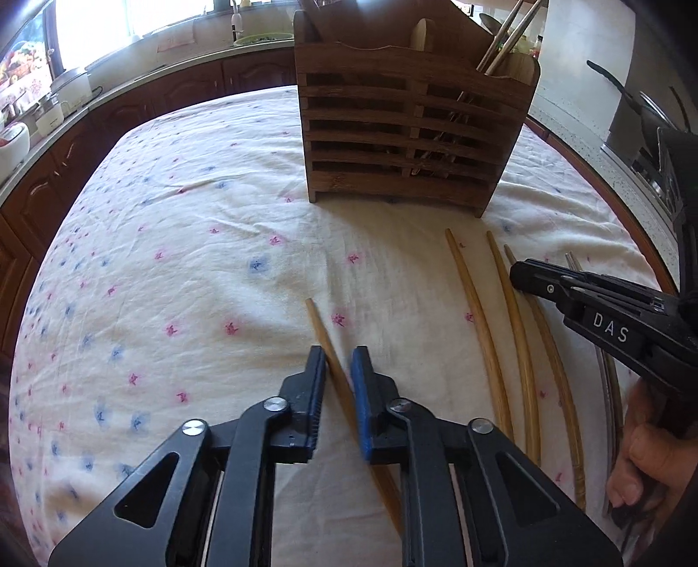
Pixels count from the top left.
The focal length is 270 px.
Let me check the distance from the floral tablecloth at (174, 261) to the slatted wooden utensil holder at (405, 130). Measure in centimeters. 18.1cm
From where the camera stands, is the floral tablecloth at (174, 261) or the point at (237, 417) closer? the point at (237, 417)
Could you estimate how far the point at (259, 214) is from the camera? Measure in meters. 0.193m
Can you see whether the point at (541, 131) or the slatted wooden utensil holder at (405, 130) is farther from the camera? the point at (541, 131)
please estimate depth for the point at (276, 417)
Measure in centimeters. 7.4cm
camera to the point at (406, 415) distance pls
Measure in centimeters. 7.5cm
